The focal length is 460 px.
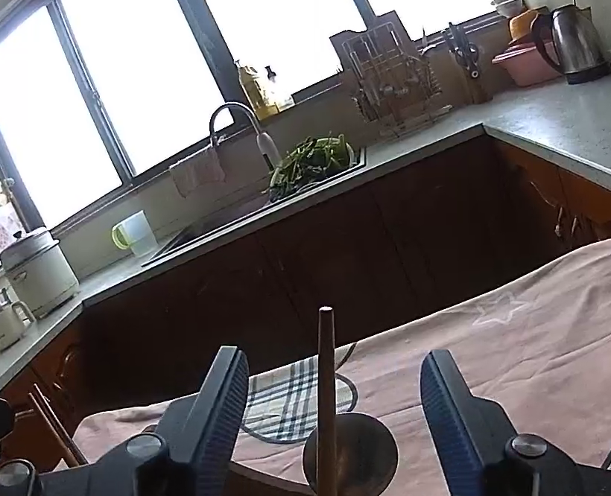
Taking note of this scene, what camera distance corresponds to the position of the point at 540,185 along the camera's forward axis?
34.12 inches

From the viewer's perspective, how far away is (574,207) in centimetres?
70.8

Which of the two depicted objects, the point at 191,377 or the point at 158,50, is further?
the point at 158,50

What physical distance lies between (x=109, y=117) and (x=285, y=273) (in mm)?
1354

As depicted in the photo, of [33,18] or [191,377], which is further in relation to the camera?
[33,18]

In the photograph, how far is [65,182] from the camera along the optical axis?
86.23 inches

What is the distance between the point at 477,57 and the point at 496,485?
5.299ft

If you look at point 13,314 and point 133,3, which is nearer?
point 13,314

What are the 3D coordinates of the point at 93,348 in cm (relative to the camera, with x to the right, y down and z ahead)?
(-74.4, 35.3, 146.1)

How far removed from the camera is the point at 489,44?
4.816 ft

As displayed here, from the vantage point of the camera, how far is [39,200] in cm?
224.0

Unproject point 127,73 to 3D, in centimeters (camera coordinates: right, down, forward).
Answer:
(-86.7, -83.3, 198.0)

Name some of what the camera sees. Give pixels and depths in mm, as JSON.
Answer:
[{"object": "wooden handle", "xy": [328, 437], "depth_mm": 140}, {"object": "round metal ladle bowl", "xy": [363, 453], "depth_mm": 157}]

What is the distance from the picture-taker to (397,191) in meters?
1.235

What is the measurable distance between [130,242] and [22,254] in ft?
1.473

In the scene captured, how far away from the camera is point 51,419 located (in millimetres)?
219

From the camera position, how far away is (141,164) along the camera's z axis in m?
2.121

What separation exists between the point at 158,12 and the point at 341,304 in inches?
62.08
